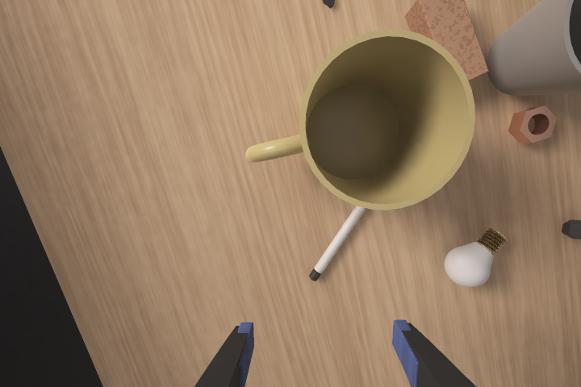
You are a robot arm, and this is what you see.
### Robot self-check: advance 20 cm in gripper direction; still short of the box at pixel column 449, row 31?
no

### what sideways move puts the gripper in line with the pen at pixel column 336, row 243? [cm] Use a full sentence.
The lateral shift required before the jaws line up with the pen at pixel column 336, row 243 is 2.1 cm right.

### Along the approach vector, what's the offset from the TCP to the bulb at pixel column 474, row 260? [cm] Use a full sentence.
The fingertips would draw even with the bulb at pixel column 474, row 260 after a forward move of 9.3 cm.

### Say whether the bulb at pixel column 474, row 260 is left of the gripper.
no

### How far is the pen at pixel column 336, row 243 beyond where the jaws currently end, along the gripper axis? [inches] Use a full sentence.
Along the tool axis, the pen at pixel column 336, row 243 sits beyond the tool tip by 4.6 in.

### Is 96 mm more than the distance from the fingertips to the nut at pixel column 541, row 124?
no

